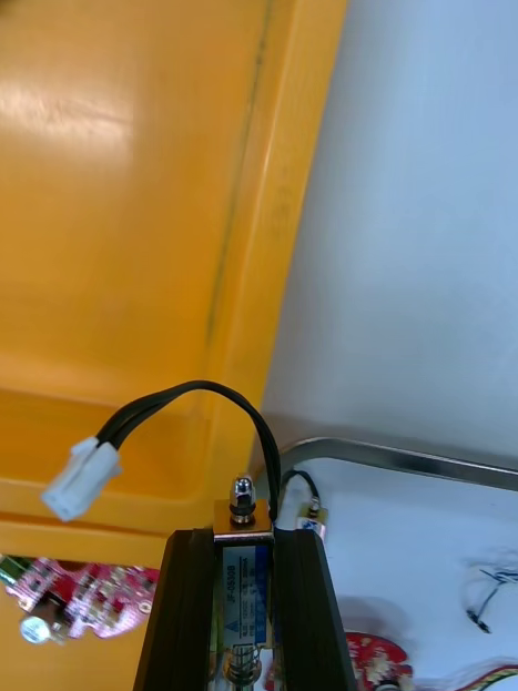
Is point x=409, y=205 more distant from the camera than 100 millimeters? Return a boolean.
True
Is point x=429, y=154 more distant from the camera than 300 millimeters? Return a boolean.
False
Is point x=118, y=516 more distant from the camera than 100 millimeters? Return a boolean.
True
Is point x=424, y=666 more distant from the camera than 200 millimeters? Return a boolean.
True
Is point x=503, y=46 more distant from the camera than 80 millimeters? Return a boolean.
True
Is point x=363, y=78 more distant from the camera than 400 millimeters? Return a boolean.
False
